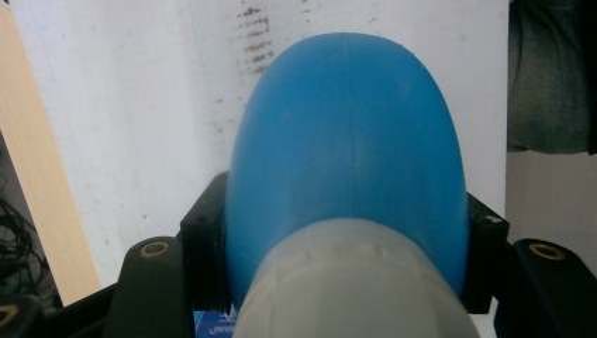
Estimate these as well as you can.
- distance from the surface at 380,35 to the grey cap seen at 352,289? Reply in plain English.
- roughly 0.295 m
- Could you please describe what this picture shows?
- A black gripper is holding a blue plastic bottle-like object with a whitish cap over a marked white surface, with some dark cables at the left edge and what looks like dark clothing at the right.
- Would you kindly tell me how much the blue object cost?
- Sorry, the photo can't show that.
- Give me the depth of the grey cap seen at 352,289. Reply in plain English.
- The depth is 0.052 m.
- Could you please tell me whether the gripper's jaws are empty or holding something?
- They are holding something between them.
